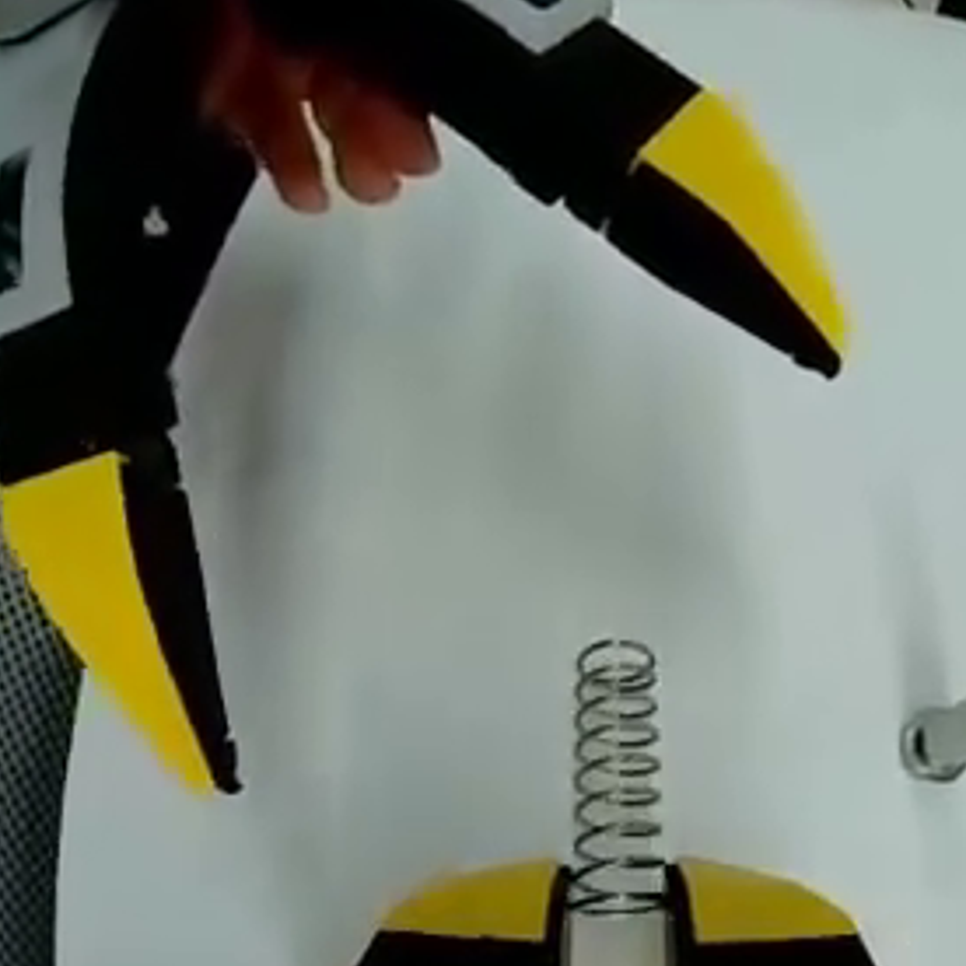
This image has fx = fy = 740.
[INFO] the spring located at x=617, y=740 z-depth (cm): 14.7
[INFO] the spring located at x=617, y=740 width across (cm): 1.8
